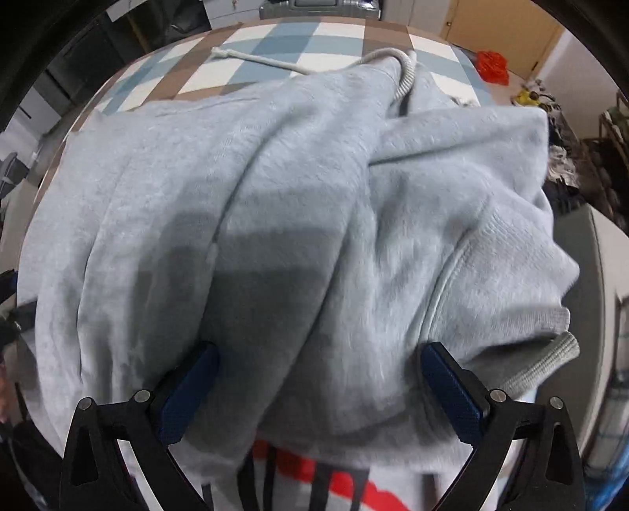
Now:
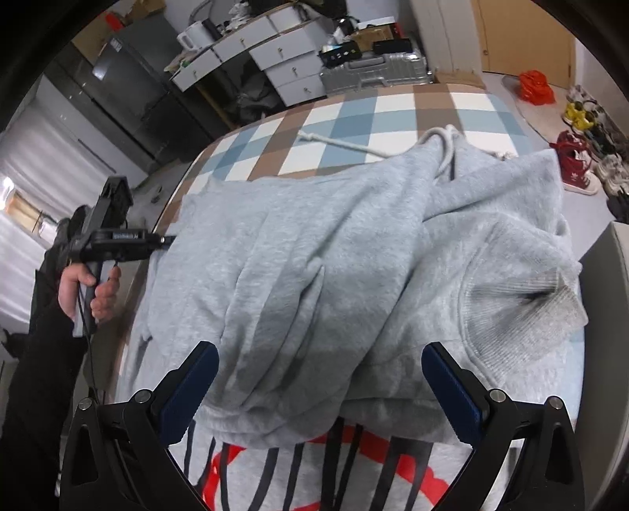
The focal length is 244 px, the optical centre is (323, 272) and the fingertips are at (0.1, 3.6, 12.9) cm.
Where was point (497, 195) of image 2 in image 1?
[468, 144]
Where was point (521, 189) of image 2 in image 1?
[499, 144]
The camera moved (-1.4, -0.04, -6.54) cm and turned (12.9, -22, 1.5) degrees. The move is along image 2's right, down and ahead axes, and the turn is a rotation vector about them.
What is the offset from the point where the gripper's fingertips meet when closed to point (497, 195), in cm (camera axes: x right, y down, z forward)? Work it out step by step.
Same point in image 1: (468, 144)
Lens distortion: too large to triangulate
Depth ≈ 15.7 cm
Right of the camera ≈ 14.5 cm
Down from the camera ≈ -6.4 cm
Offset = (right, down, depth) − fingertips = (14.5, -6.4, 15.7) − (0.1, 3.6, 12.9) = (14.4, -10.0, 2.8) cm
Between the fingers? no
